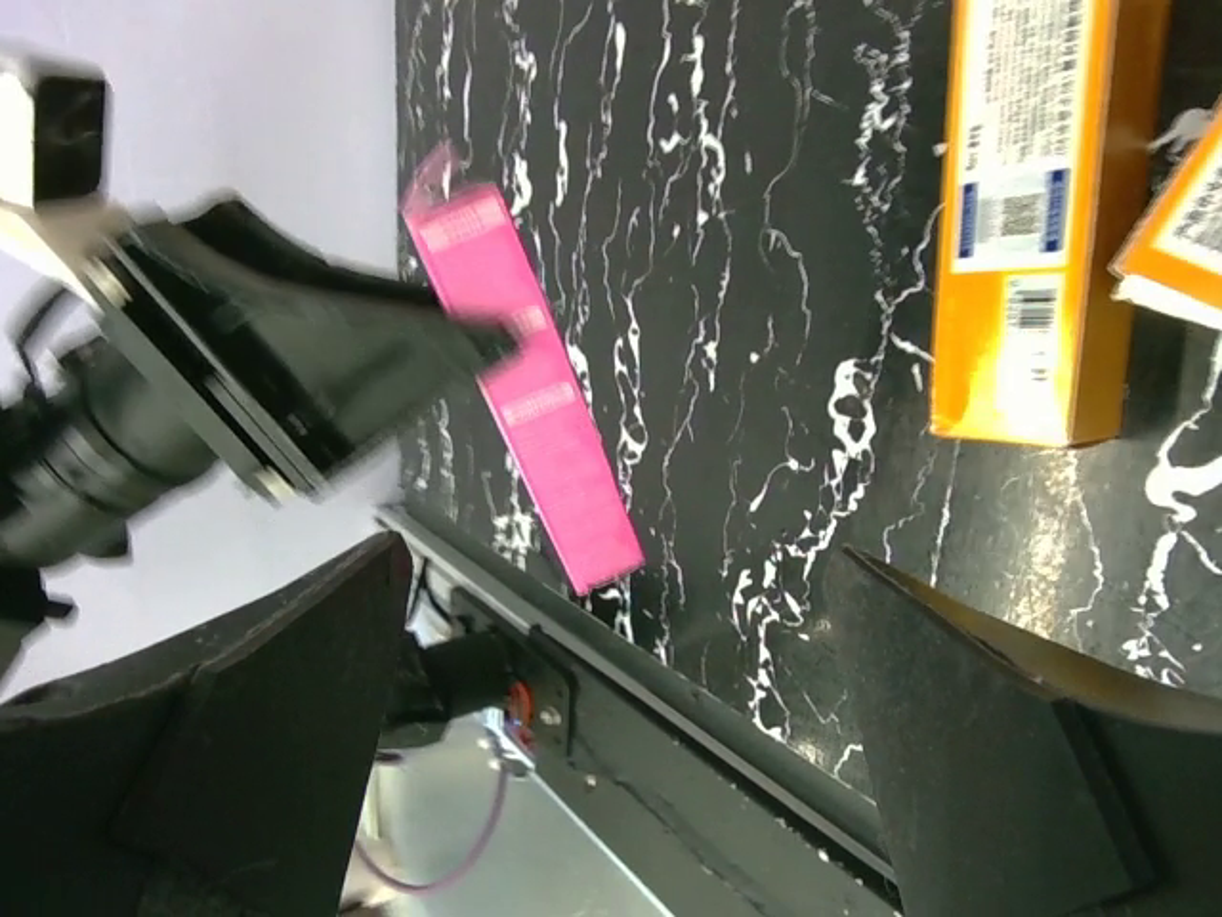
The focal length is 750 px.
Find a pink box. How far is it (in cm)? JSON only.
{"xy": [468, 243], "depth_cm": 24.5}
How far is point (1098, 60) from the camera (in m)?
0.211
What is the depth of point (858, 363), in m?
0.331
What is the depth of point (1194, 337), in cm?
23.3
